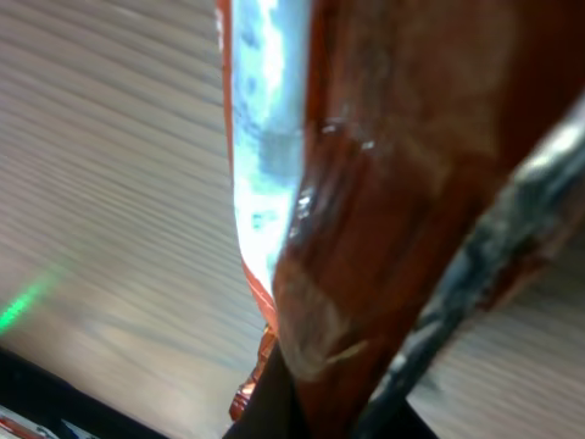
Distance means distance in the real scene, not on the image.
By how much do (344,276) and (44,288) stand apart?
6.28 inches

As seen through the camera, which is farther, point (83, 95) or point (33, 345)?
point (33, 345)

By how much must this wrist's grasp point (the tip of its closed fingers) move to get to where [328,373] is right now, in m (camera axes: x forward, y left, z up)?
(-0.028, -0.001, 0.008)

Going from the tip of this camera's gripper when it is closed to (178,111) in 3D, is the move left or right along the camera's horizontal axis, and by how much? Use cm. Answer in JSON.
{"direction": "left", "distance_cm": 2.6}

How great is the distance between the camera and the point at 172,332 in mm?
148

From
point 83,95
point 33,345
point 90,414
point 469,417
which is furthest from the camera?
point 90,414

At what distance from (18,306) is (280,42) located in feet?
0.722

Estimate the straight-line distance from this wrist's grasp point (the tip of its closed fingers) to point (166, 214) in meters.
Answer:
0.051

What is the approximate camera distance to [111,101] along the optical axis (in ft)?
0.259

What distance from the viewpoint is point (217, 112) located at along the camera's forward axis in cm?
7.0

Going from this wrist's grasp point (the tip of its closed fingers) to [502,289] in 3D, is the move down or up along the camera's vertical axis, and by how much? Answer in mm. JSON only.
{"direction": "up", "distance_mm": 22}

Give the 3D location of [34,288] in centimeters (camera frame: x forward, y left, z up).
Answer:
(17.8, 11.2, -3.0)

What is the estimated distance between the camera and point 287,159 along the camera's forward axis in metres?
0.062

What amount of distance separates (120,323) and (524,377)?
0.480 ft

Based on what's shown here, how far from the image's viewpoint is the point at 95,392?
28.2 cm

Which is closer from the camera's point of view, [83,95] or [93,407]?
[83,95]

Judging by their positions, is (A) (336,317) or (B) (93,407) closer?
(A) (336,317)

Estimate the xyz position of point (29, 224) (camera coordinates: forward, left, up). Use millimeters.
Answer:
(135, 86, -2)

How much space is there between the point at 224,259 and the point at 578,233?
0.075 metres

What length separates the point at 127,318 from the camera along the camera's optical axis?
0.514ft

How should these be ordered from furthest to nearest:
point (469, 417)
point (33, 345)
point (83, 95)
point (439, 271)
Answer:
point (33, 345), point (469, 417), point (83, 95), point (439, 271)

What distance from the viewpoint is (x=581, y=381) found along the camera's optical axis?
0.252ft

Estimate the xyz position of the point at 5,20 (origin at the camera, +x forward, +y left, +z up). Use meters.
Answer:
(0.076, 0.053, 0.037)

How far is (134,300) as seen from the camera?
5.58 inches

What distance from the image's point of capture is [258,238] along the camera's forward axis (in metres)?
0.073

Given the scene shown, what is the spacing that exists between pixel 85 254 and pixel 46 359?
18.5cm
